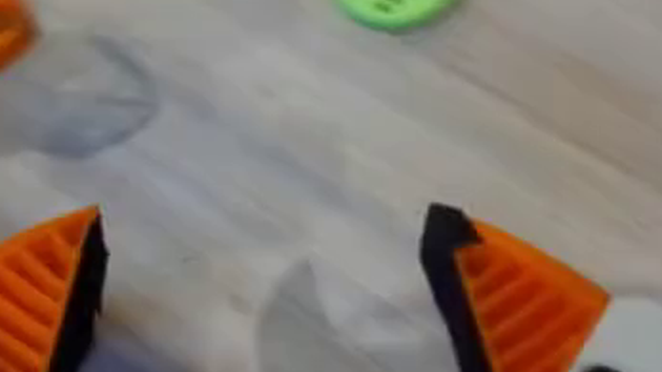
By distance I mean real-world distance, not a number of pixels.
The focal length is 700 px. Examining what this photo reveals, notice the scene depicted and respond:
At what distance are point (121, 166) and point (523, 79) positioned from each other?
0.273 metres

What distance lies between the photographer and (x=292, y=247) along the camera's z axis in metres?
0.461

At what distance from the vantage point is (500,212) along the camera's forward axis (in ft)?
1.492

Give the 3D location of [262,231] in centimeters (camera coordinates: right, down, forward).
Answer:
(-4.6, 3.1, 46.3)

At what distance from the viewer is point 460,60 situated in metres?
0.465

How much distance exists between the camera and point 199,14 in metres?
0.479

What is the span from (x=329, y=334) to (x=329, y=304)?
2.0cm

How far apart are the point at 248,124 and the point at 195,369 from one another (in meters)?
0.168

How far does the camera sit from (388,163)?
46.2 centimetres

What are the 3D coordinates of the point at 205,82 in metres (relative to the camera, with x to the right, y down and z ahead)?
(-0.087, -0.071, 0.475)

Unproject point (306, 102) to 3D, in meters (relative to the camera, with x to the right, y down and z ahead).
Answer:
(-0.017, -0.056, 0.469)

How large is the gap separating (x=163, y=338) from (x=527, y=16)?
0.318 meters

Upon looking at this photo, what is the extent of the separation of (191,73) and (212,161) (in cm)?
6.3

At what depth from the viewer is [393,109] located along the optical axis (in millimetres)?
464

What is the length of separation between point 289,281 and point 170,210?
94mm

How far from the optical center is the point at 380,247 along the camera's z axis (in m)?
0.457

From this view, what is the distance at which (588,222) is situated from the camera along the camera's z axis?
1.479ft

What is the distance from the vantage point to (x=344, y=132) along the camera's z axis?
0.465 meters
